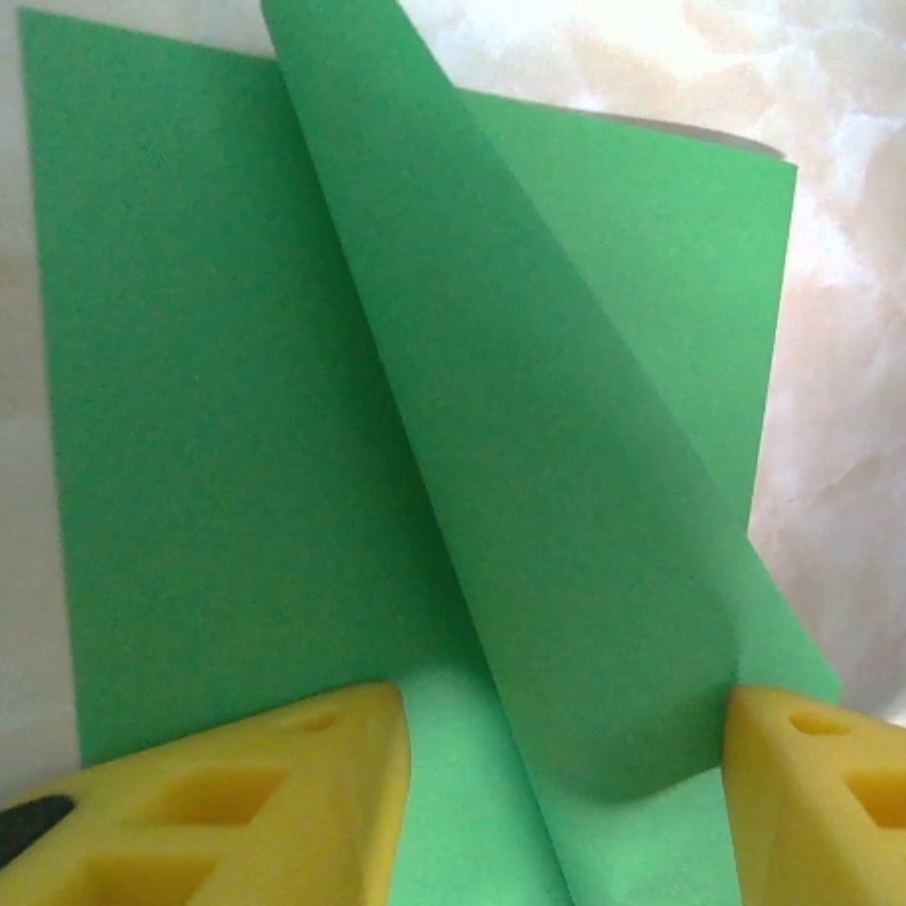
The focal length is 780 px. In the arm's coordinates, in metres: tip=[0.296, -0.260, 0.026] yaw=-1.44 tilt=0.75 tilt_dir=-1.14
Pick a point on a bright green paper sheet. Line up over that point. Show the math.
Bright green paper sheet: at (531, 390)
Going straight down, the gripper lands at: (561, 722)
Error right in the picture: about -0.008 m
Error up in the picture: about 0.042 m
Picture right, in the arm's axes = (cos(yaw), sin(yaw)) = (cos(-1.44), sin(-1.44)) = (0.130, -0.991)
Picture up, in the arm's axes = (-sin(yaw), cos(yaw)) = (0.991, 0.130)
Move = error right * picture right + error up * picture up = -0.008 * (0.130, -0.991) + 0.042 * (0.991, 0.130) = (0.041, 0.013) m
New position = tip + move = (0.296, -0.260) + (0.041, 0.013) = (0.337, -0.247) m
Length of the move = sqrt(0.041^2 + 0.013^2) = 0.043 m
Lined up to begin with (within 0.02 m)? 0.043 >= 0.02, so no
